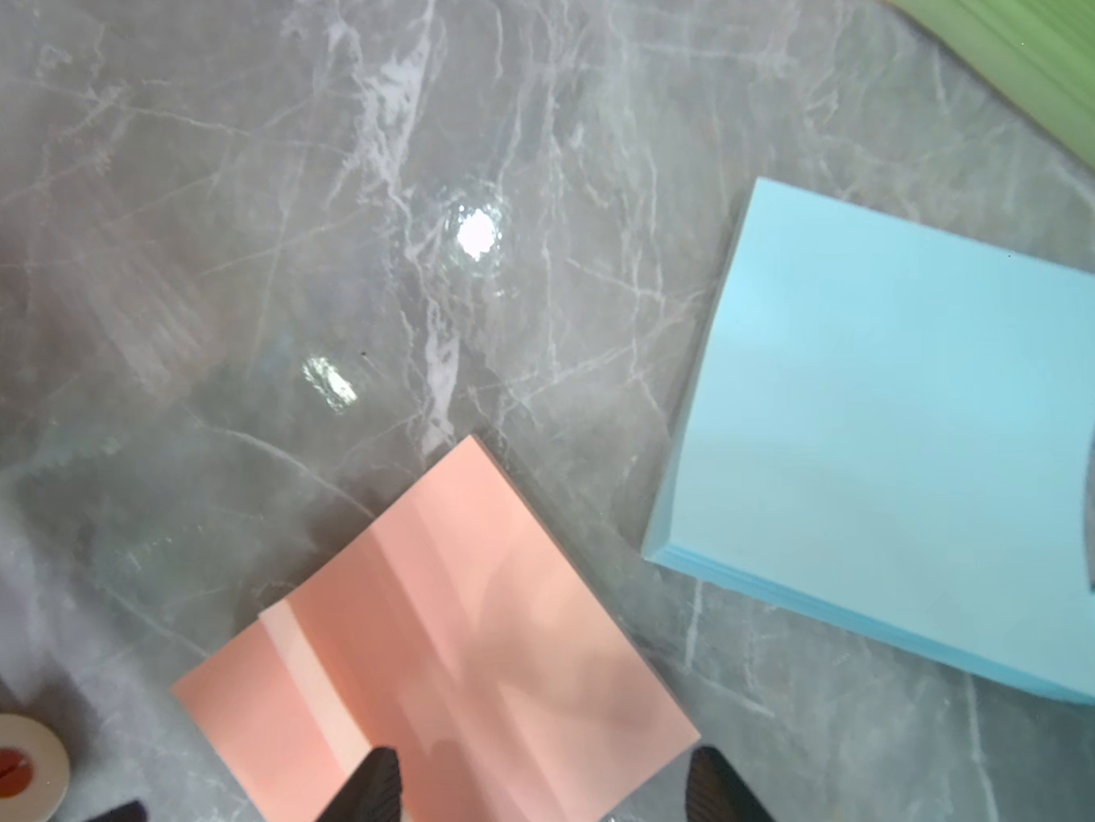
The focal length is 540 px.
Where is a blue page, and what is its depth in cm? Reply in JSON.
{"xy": [875, 490], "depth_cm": 10.4}
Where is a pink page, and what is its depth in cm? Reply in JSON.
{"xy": [451, 651], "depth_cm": 11.8}
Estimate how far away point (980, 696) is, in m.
0.115
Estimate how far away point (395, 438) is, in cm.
12.4
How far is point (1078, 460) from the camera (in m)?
0.105
